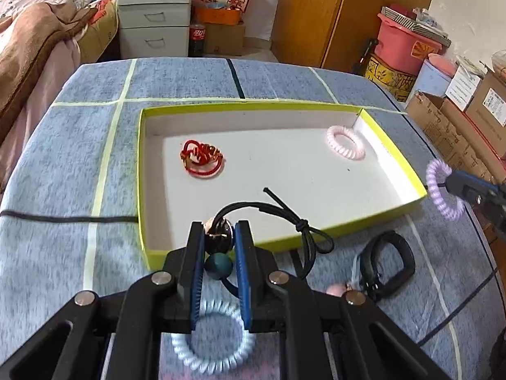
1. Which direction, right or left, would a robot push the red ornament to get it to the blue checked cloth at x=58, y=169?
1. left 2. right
1.
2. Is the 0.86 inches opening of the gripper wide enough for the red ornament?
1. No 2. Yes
1.
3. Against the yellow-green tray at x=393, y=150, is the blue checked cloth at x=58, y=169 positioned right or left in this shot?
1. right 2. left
2.
